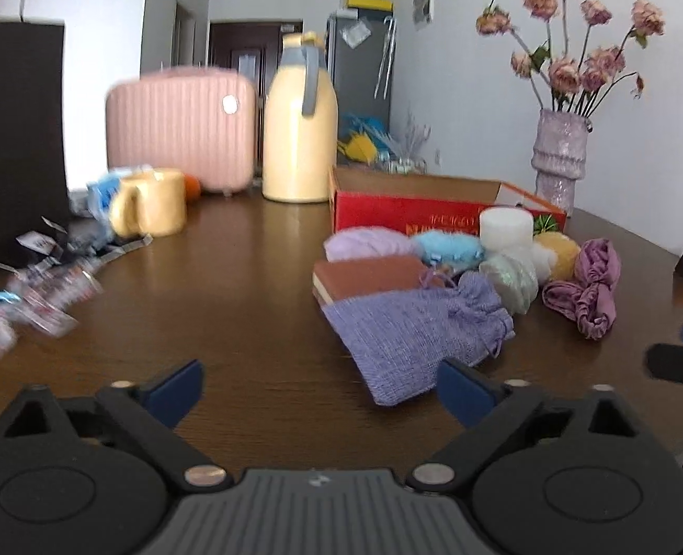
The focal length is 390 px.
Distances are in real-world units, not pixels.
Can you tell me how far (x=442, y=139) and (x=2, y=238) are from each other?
210.9cm

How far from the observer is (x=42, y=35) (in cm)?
34.0

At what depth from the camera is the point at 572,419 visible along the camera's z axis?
2.89 inches

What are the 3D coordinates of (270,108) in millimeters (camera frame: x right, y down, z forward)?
(-127, -307, 655)

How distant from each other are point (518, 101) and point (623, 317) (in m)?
1.235

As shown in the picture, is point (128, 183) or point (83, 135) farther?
point (83, 135)

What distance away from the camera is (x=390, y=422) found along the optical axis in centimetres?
21.7

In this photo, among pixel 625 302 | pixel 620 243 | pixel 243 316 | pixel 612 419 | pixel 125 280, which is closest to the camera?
pixel 612 419

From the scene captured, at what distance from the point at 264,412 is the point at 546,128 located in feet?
2.803

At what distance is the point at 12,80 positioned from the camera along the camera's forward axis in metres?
0.314

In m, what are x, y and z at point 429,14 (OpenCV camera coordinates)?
(0.577, -1.637, 2.013)

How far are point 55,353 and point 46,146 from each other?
0.359m

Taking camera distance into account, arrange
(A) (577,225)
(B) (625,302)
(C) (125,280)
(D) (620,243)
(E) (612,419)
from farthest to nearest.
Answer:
(A) (577,225), (D) (620,243), (B) (625,302), (C) (125,280), (E) (612,419)

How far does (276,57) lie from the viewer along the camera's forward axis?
429.7 cm

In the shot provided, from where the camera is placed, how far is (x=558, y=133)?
2.419 ft

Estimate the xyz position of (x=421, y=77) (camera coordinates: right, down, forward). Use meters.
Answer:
(0.546, -1.326, 2.329)

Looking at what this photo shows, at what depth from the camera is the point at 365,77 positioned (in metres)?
2.992

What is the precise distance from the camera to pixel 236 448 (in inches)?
7.45

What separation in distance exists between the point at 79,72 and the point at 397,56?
2543 mm

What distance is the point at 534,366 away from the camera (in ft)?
0.890

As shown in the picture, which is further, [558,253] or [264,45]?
[264,45]

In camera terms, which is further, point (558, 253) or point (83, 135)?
point (83, 135)

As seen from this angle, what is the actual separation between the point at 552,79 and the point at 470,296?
0.583 meters
